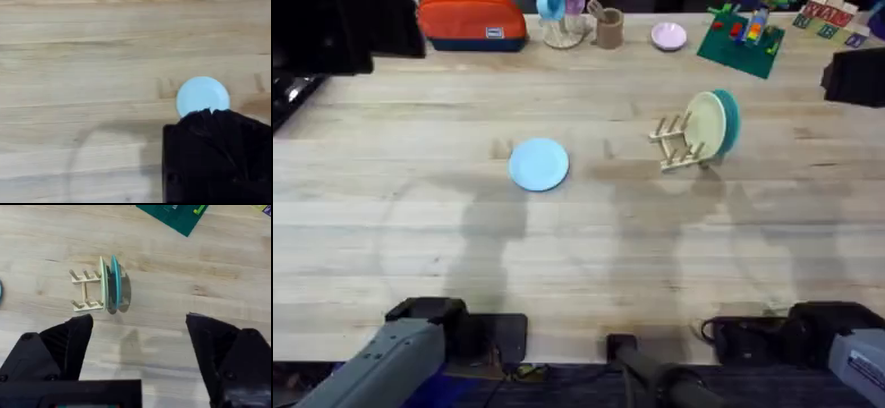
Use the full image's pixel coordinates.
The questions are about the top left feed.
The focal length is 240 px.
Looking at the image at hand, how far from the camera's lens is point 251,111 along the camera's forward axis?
0.51 m

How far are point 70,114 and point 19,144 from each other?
0.372ft

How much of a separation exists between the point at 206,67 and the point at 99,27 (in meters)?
0.26

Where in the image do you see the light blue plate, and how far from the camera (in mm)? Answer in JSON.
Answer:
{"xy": [203, 96], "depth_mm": 512}

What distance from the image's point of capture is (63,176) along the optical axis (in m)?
0.50

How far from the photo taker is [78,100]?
0.52 metres

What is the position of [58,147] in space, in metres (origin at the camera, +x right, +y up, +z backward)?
(-0.155, -0.094, -0.505)

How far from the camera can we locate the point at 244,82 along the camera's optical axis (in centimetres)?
52.0

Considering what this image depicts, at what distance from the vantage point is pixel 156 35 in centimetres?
54.0

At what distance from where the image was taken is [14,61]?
1.758 feet

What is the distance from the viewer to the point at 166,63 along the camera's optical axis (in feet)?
1.74

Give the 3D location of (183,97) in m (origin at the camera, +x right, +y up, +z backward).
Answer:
(0.104, 0.008, -0.512)

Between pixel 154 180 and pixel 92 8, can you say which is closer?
pixel 154 180

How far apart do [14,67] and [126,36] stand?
0.805 ft

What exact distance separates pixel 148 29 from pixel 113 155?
289mm

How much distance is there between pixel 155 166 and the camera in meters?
0.50

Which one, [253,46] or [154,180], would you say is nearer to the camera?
[154,180]
